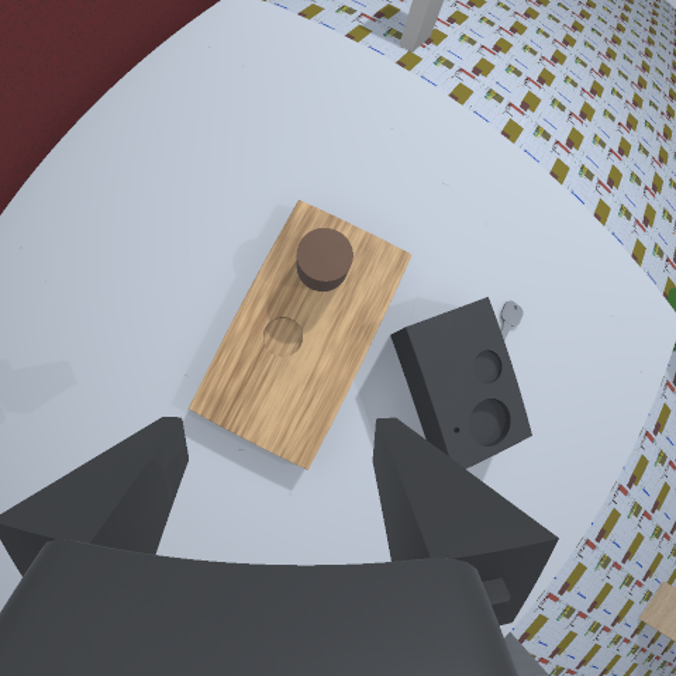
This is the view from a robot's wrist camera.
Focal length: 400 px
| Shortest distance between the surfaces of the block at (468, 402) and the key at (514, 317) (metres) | 0.012 |
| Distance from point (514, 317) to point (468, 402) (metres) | 0.112 |
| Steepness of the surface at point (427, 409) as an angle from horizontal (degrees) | 89 |
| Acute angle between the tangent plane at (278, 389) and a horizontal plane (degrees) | 0 |
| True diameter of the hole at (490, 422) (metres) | 0.037 |
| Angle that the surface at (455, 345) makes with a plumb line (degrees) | 90 |
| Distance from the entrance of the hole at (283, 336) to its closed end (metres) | 0.005 |
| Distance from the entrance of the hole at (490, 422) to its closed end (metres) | 0.009 |
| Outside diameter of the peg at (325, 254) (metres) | 0.041 |
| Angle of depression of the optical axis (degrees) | 82 |
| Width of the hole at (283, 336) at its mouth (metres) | 0.031 |
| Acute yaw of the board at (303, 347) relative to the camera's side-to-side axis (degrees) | 64 |
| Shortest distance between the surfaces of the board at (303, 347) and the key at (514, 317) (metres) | 0.101 |
